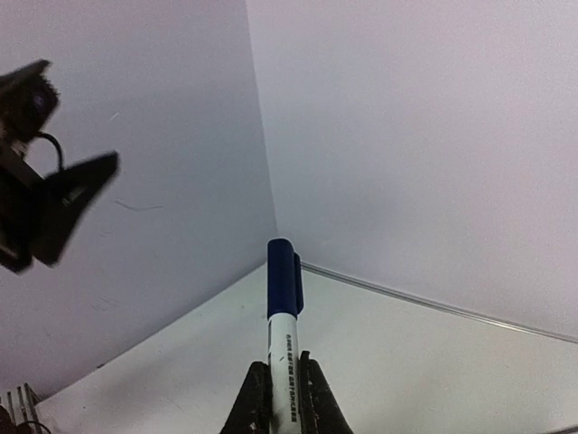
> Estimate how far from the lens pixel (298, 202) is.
Approx. 82.0 cm.
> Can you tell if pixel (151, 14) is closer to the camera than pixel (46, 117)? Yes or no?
No.
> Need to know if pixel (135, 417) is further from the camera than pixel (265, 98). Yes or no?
No.
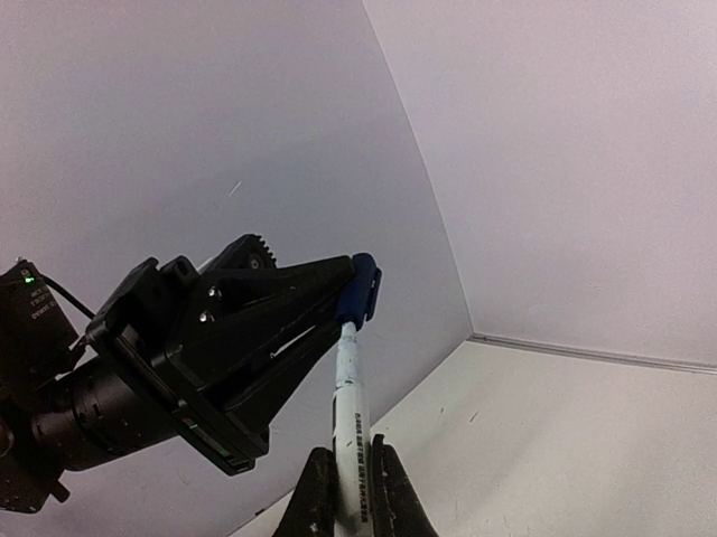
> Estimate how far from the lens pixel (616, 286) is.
Approx. 53.0 cm.
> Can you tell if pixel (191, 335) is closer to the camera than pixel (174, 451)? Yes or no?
Yes.
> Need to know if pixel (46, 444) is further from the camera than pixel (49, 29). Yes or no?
No.
